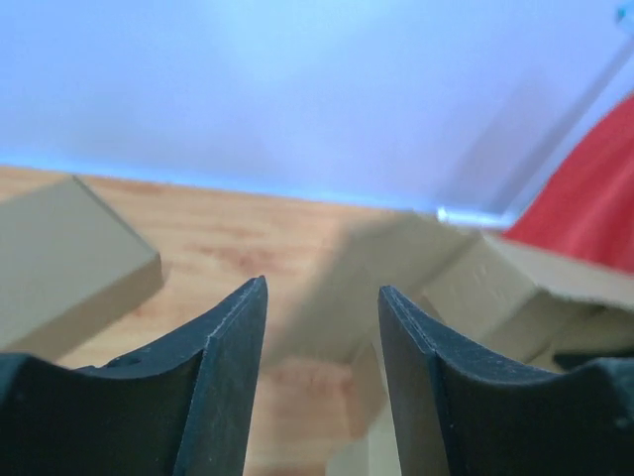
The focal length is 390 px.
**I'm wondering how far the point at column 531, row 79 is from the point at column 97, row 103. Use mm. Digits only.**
660

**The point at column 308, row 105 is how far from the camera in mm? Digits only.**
593

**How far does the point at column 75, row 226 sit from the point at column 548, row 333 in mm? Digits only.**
561

